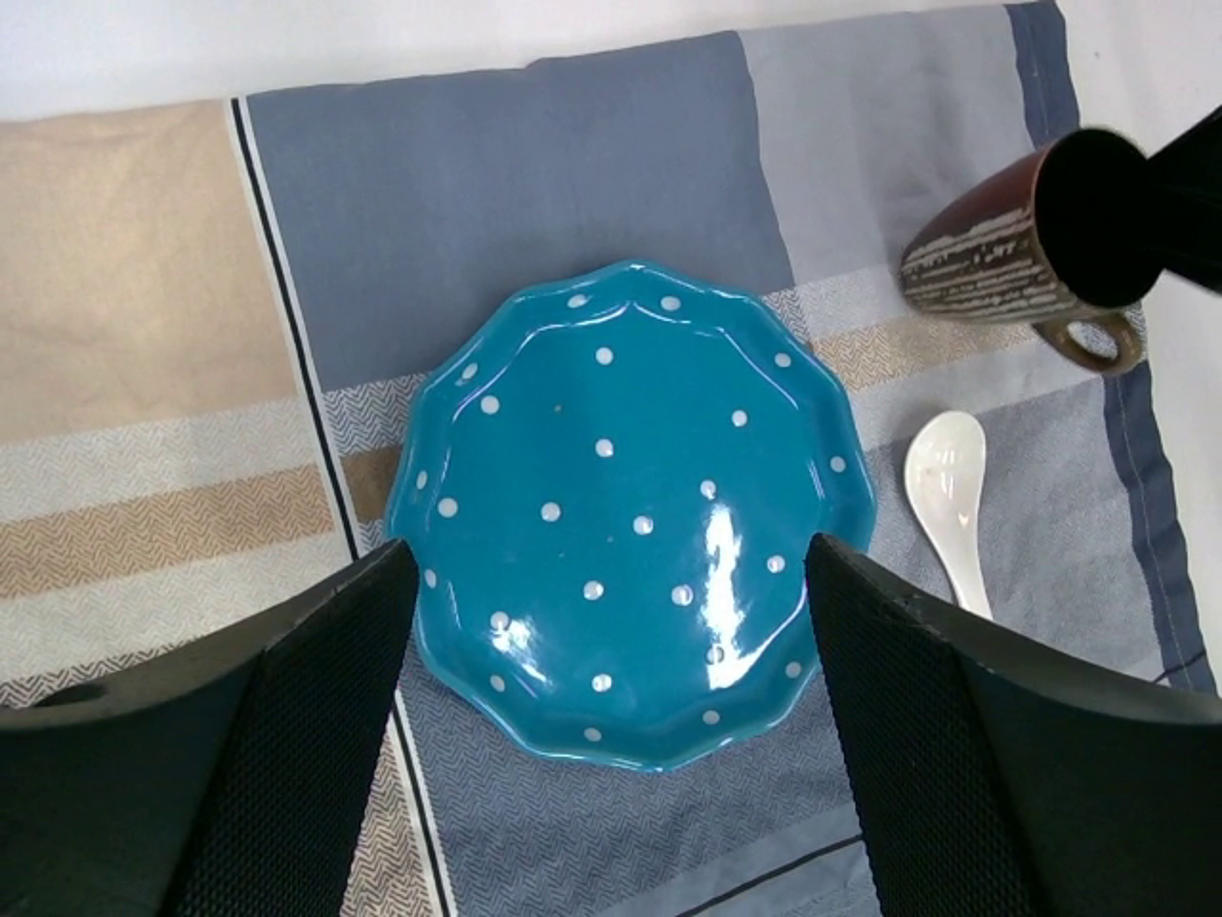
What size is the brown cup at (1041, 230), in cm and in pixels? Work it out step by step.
True span ≈ 7.9 cm
Edges: (955, 202), (1159, 270)
Apparent span = sqrt((1159 - 955)^2 + (270 - 202)^2) = 215 px
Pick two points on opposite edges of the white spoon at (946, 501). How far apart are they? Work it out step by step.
True span ≈ 7.6 cm
Edges: (944, 413), (949, 579)
Apparent span = sqrt((949 - 944)^2 + (579 - 413)^2) = 166 px
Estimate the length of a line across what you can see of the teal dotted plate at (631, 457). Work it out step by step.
True span ≈ 19.3 cm
Edges: (546, 756), (703, 284)
Apparent span = sqrt((703 - 546)^2 + (756 - 284)^2) = 497 px
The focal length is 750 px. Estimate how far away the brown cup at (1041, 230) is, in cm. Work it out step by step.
Distance = focal length * true span / apparent span = 750 * 7.9 / 215 = 27.6 cm
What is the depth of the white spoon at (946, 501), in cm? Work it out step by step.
Distance = focal length * true span / apparent span = 750 * 7.6 / 166 = 34.3 cm
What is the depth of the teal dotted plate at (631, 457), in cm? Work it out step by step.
Distance = focal length * true span / apparent span = 750 * 19.3 / 497 = 29.1 cm
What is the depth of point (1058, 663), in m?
0.085
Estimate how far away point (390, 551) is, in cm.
13.7
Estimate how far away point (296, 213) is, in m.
0.279
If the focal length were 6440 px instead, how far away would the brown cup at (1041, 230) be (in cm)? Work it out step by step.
Distance = focal length * true span / apparent span = 6440 * 7.9 / 215 = 236.6 cm
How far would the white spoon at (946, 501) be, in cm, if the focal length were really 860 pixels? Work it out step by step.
Distance = focal length * true span / apparent span = 860 * 7.6 / 166 = 39.4 cm
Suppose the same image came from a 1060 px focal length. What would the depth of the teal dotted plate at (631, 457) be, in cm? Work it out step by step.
Distance = focal length * true span / apparent span = 1060 * 19.3 / 497 = 41.2 cm
